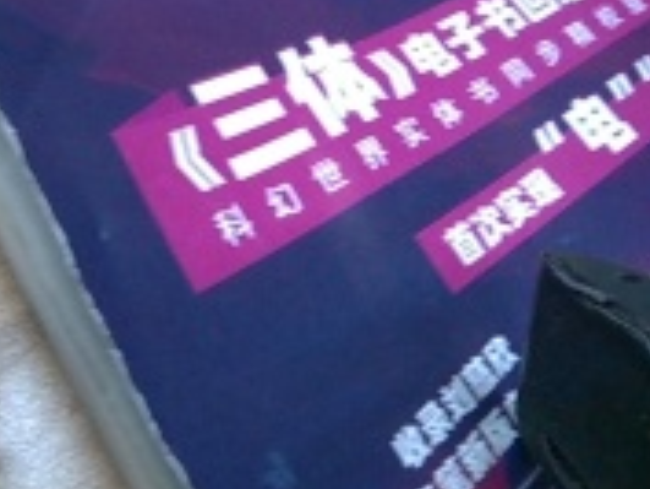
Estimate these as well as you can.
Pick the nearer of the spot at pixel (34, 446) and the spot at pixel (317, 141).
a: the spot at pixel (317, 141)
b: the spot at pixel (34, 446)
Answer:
b
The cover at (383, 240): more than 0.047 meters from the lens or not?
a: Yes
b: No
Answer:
a
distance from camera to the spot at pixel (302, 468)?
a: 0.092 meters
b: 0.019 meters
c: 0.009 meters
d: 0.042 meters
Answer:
a
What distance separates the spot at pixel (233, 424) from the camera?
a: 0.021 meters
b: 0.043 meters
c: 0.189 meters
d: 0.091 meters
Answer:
d
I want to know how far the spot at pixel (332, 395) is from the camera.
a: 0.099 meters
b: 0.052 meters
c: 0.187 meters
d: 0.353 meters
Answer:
a
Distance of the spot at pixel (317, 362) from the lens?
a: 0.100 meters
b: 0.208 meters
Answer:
a
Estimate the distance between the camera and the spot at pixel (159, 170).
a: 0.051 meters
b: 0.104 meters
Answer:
b
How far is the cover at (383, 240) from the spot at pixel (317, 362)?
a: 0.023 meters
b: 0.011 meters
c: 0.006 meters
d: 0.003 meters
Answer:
a
